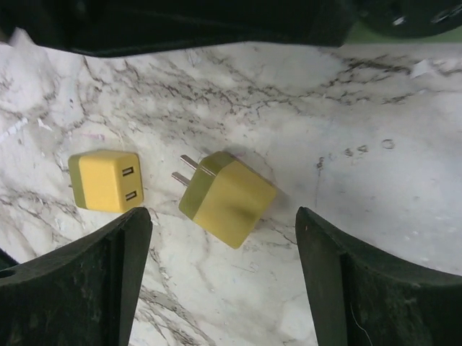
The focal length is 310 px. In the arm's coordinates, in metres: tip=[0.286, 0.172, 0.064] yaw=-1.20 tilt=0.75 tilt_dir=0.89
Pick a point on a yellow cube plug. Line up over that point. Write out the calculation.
Yellow cube plug: at (227, 198)
Spot straight below the gripper: (242, 199)
Offset right in the image ≈ -0.009 m
Offset up in the image ≈ -0.001 m
Image right, in the arm's axes = (cos(yaw), sin(yaw)) = (cos(-1.20), sin(-1.20)) = (0.362, -0.932)
Image up, in the arm's axes = (-sin(yaw), cos(yaw)) = (0.932, 0.362)
Move = offset right × image right + offset up × image up = -0.009 × (0.362, -0.932) + (-0.001) × (0.932, 0.362) = (-0.004, 0.008) m
Target = tip + move = (0.286, 0.172) + (-0.004, 0.008) = (0.282, 0.180) m
Length of the move = √((-0.004)² + 0.008²) = 0.009 m
Lined up before the move (within 0.02 m)? 0.009 < 0.02, so yes
